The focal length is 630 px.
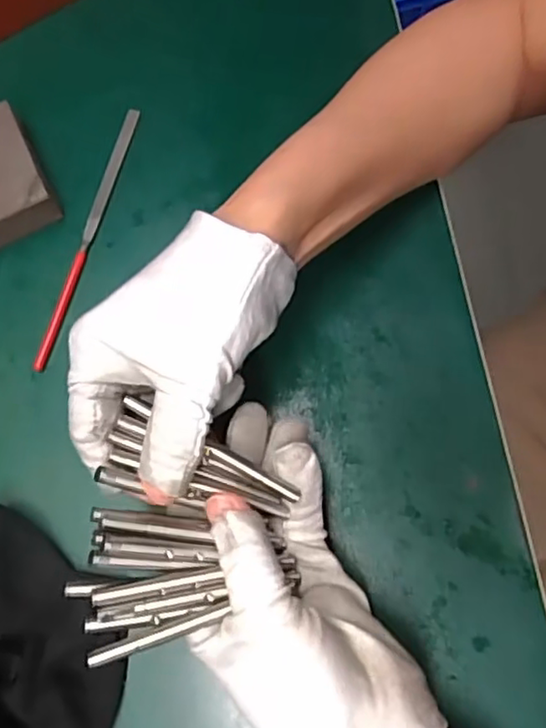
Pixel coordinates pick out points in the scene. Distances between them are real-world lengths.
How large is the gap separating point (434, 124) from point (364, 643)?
221 mm

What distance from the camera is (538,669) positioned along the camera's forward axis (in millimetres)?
287

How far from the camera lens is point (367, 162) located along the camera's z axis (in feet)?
0.88

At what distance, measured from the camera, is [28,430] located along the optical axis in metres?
0.32

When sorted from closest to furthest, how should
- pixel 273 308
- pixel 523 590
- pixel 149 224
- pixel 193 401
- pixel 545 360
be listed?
pixel 193 401, pixel 273 308, pixel 523 590, pixel 149 224, pixel 545 360

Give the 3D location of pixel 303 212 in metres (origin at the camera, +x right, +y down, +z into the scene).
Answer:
(0.012, -0.061, 0.248)

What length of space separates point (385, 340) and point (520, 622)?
0.14 m

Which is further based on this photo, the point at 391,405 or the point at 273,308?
the point at 391,405

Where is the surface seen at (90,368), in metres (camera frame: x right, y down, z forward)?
(-0.068, 0.002, 0.232)

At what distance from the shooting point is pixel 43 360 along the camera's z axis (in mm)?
318

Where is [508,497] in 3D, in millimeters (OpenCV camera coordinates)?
(110, 62, 302)

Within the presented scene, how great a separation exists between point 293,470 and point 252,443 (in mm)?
23

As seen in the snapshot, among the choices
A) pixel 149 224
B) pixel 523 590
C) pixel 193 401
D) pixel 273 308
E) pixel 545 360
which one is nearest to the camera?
pixel 193 401

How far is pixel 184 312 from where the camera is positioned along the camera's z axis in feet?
0.74

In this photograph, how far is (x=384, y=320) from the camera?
320 millimetres

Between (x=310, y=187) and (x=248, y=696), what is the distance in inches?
7.39

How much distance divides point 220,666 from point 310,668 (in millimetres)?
34

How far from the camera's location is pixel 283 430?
10.27 inches

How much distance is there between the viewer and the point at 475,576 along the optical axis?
295mm

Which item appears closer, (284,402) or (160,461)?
(160,461)

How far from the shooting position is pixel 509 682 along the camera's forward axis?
28.6 cm

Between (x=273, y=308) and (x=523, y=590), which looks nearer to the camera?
(x=273, y=308)

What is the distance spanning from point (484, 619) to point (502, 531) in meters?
0.04
